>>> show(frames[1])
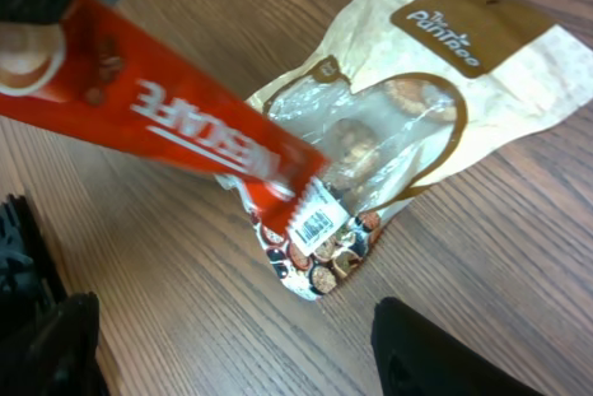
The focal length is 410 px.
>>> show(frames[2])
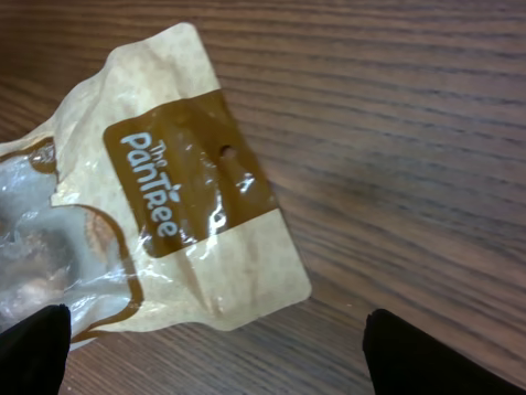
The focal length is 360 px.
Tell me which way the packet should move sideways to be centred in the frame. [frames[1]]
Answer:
left
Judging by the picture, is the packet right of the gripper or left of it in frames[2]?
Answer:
left
